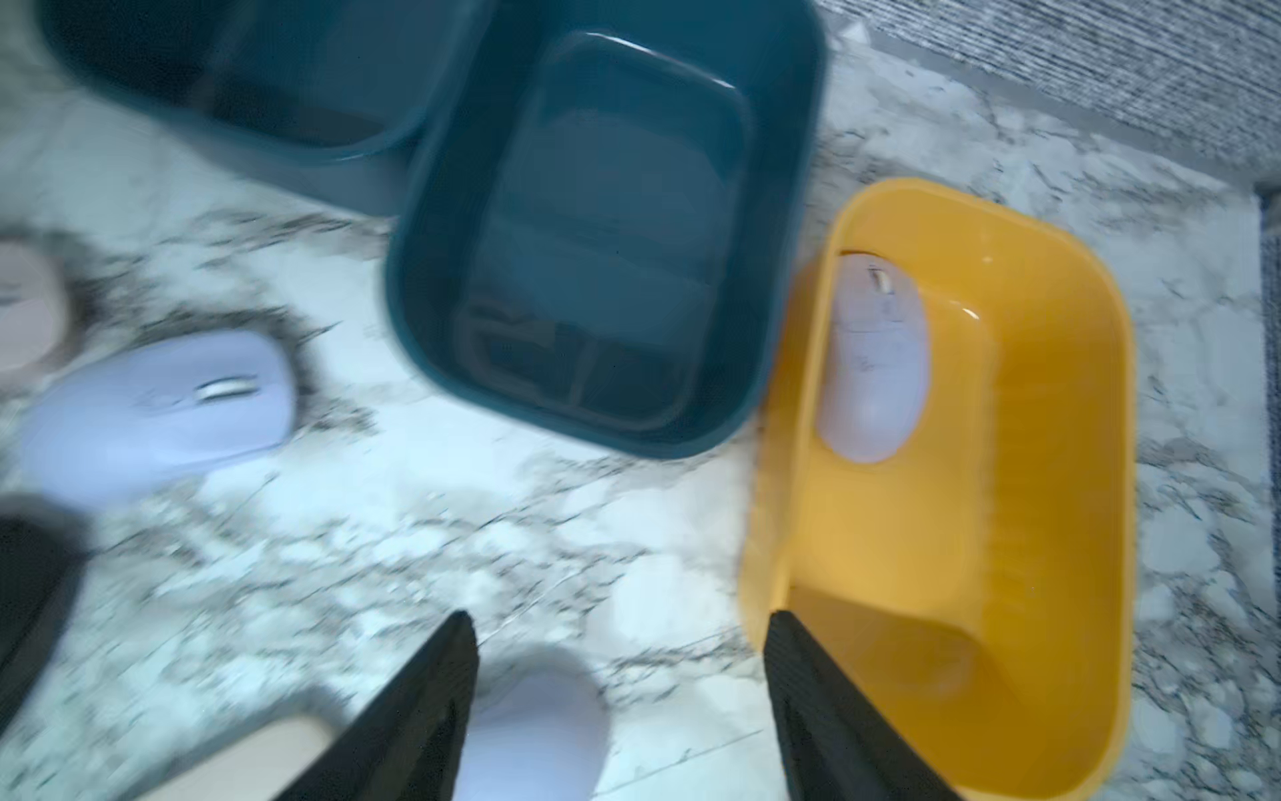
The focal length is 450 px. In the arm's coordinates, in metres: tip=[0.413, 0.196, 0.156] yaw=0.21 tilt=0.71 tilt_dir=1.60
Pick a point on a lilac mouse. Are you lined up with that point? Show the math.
Lilac mouse: pixel (535, 721)
Going straight down, the gripper lands at: (588, 563)
Gap right in the picture ≈ -0.023 m
Gap up in the picture ≈ -0.067 m
Picture right, in the arm's axes = (cos(yaw), sin(yaw)) = (cos(0.21), sin(0.21)) = (0.978, 0.208)
Picture up, in the arm's axes = (-sin(yaw), cos(yaw)) = (-0.208, 0.978)
Move = gap right · picture right + gap up · picture up = -0.023 · (0.978, 0.208) + (-0.067) · (-0.208, 0.978) = (-0.009, -0.070) m
Goal = tip + move = (0.413, 0.196) + (-0.009, -0.070) = (0.404, 0.126) m
Distance to move = √((-0.009)² + (-0.070)²) = 0.071 m
Lined up (within 0.02 m)? 0.071 ≥ 0.02, so no
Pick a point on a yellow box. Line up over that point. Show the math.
Yellow box: pixel (1039, 486)
Going straight down, the gripper lands at: (588, 563)
Gap right in the picture ≈ 0.236 m
Gap up in the picture ≈ 0.037 m
Picture right, in the arm's axes = (cos(yaw), sin(yaw)) = (cos(0.21), sin(0.21)) = (0.978, 0.208)
Picture up, in the arm's axes = (-sin(yaw), cos(yaw)) = (-0.208, 0.978)
Move = gap right · picture right + gap up · picture up = 0.236 · (0.978, 0.208) + 0.037 · (-0.208, 0.978) = (0.223, 0.085) m
Goal = tip + move = (0.413, 0.196) + (0.223, 0.085) = (0.636, 0.281) m
Distance to move = √(0.223² + 0.085²) = 0.239 m
Lined up before moving (within 0.02 m)? 0.239 ≥ 0.02, so no
